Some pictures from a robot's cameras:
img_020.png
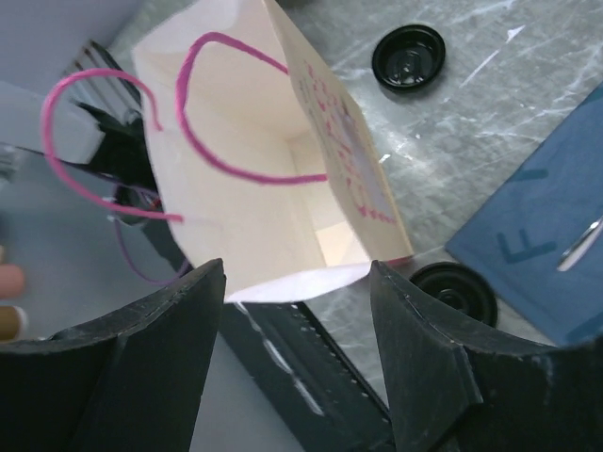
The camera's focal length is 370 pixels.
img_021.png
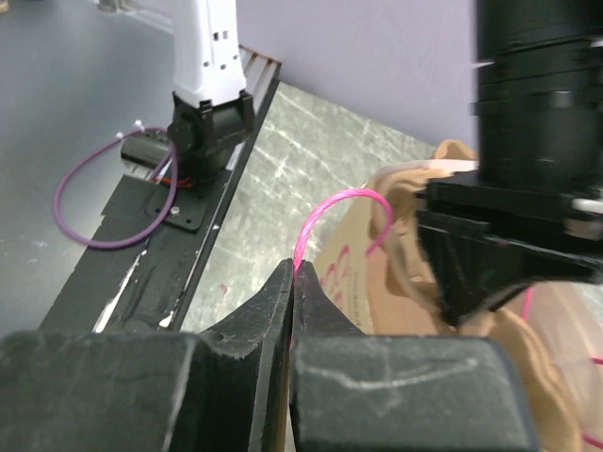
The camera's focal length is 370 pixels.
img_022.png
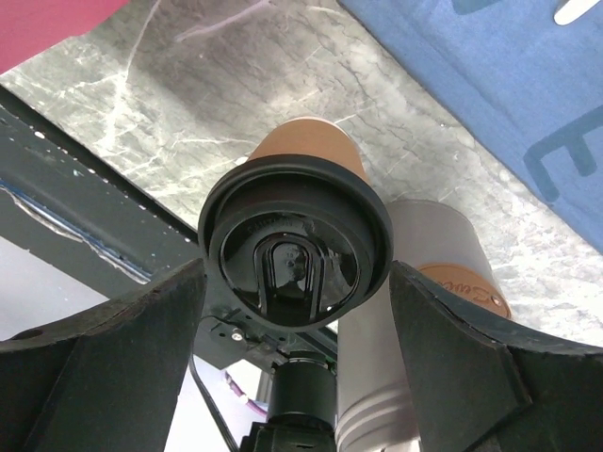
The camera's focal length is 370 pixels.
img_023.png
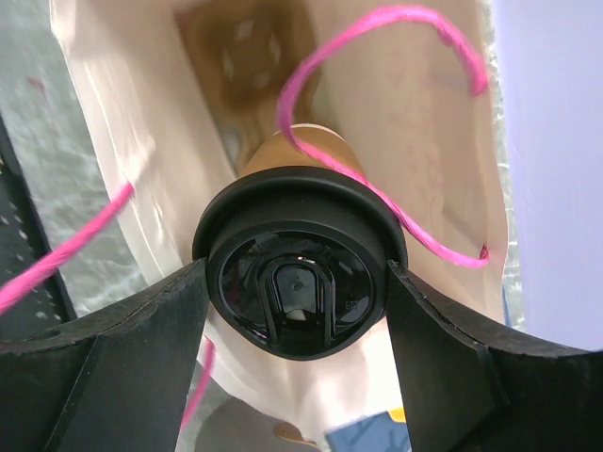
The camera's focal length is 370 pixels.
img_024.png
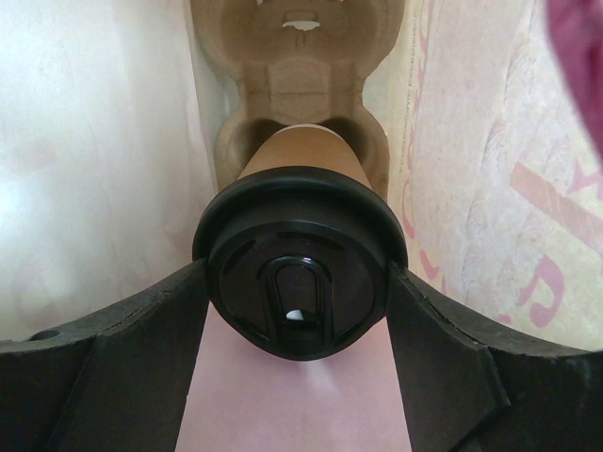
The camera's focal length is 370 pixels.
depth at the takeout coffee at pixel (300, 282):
14.1 cm.
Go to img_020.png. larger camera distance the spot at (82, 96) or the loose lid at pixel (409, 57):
The spot at (82, 96).
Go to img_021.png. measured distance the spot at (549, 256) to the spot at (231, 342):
14.0 cm.
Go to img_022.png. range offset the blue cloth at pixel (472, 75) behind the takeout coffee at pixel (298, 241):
4.9 cm.
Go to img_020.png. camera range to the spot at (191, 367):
10.9 cm.
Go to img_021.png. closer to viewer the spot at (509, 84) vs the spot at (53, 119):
The spot at (509, 84).
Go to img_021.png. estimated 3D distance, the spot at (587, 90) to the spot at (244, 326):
16.1 cm.
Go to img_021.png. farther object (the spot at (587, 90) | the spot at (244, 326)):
The spot at (587, 90).
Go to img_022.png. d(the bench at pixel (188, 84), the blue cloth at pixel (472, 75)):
16.2 cm.
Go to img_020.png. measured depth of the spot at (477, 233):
42.7 cm.
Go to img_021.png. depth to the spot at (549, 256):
15.1 cm.
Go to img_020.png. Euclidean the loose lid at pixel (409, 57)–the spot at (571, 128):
20.6 cm.
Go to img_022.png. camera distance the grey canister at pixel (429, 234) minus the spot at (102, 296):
-11.4 cm.
